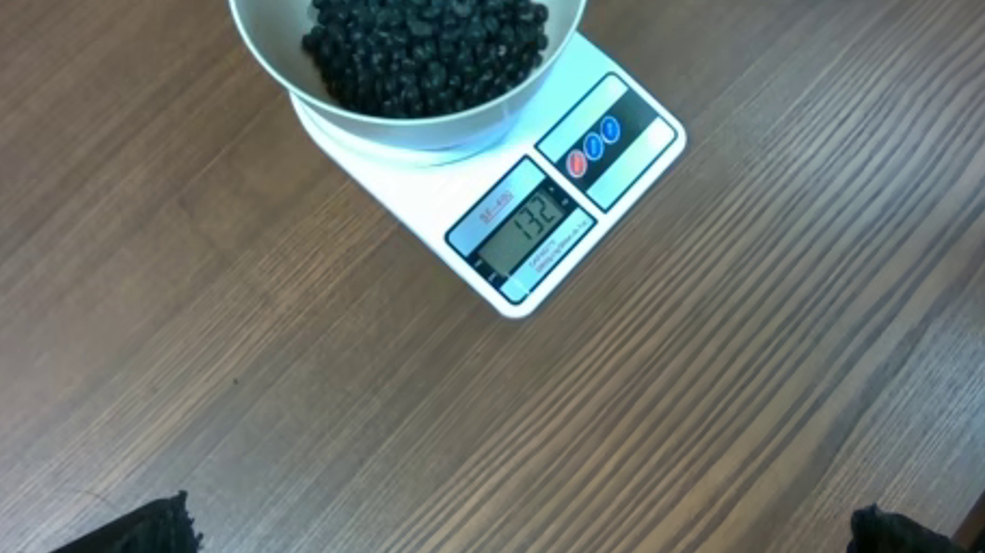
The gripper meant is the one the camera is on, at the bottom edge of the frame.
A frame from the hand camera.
* **sideways offset of the scale near <558, 184> from fingertips (centimetres; positive means right):** 1
* **TCP to the scale near <558, 184> along tool axis (centimetres):** 30
